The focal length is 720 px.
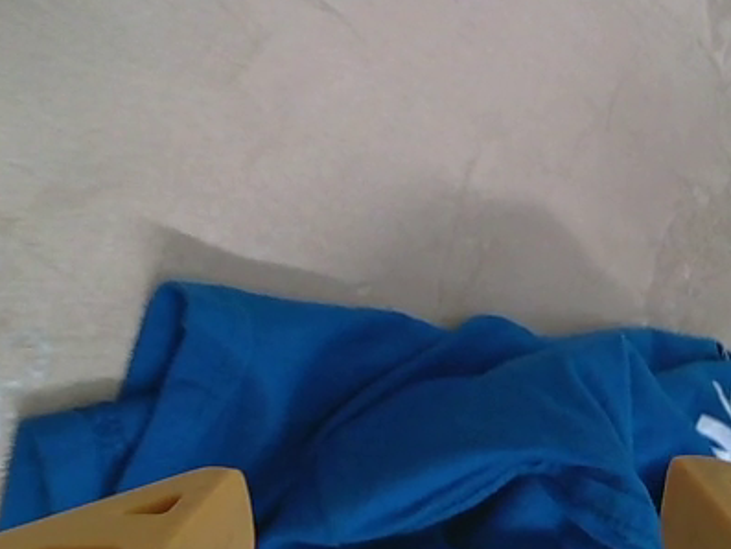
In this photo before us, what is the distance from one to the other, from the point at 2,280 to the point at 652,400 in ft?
0.62

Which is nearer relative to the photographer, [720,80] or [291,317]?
[291,317]

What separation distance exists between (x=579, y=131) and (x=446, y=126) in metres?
0.06

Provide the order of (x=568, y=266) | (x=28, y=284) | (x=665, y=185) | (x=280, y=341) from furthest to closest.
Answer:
1. (x=665, y=185)
2. (x=568, y=266)
3. (x=280, y=341)
4. (x=28, y=284)

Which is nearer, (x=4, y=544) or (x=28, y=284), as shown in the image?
(x=4, y=544)

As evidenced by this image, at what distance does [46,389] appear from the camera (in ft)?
0.57

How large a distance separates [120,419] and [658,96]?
0.23m

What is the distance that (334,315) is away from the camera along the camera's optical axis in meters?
0.21

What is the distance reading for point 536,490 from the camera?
19.3cm

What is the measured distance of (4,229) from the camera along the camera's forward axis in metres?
0.16

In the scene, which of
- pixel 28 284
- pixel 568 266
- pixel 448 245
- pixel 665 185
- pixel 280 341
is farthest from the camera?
pixel 665 185

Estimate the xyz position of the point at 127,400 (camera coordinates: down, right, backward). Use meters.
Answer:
(0.030, -0.056, -0.181)

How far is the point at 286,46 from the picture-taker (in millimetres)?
186

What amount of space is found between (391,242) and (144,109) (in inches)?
3.21

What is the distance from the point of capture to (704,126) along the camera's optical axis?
304 millimetres

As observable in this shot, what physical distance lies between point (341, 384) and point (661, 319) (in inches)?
6.96

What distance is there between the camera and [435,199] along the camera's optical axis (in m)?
0.23

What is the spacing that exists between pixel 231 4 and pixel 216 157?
3.8 centimetres

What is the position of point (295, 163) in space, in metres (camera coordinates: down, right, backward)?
(-0.030, -0.019, -0.195)

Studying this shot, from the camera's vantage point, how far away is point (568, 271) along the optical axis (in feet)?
0.89

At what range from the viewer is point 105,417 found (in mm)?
176

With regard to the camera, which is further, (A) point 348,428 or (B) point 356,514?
(A) point 348,428

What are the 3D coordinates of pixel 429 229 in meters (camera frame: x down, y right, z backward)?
(-0.014, 0.021, -0.227)
